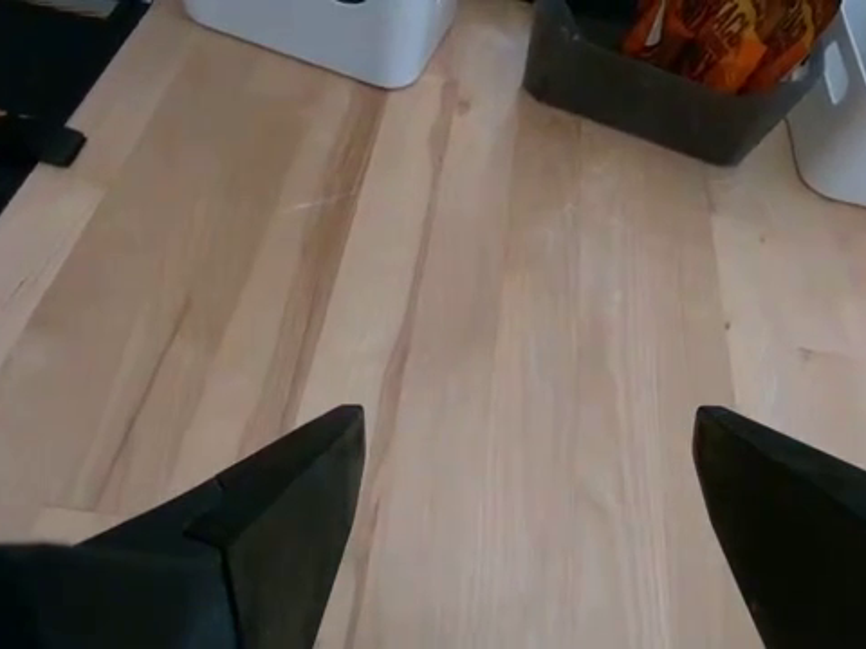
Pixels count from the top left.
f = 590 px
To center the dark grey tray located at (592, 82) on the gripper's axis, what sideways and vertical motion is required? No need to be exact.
7 centimetres right / 7 centimetres up.
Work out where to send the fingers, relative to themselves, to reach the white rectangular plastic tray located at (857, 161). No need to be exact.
26 centimetres right / 2 centimetres up / 33 centimetres forward.
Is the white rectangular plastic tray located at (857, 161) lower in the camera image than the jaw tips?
No.
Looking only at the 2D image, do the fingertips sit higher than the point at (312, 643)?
Yes.
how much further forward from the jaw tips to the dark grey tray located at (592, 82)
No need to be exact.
35 centimetres.
